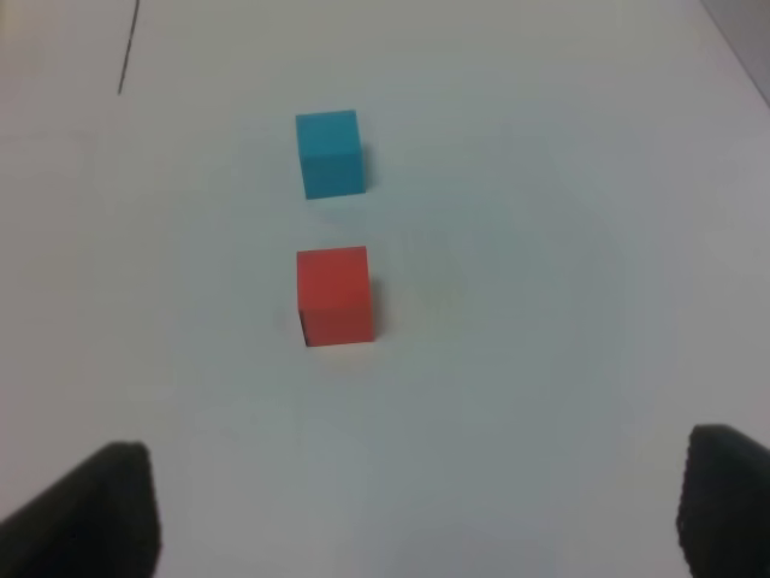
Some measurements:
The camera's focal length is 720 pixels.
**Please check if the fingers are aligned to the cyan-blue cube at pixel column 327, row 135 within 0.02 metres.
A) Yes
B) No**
B) No

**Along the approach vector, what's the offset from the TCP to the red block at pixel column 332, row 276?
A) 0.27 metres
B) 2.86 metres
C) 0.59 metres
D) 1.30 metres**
A) 0.27 metres

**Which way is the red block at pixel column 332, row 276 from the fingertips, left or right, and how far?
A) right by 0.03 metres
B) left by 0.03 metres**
B) left by 0.03 metres

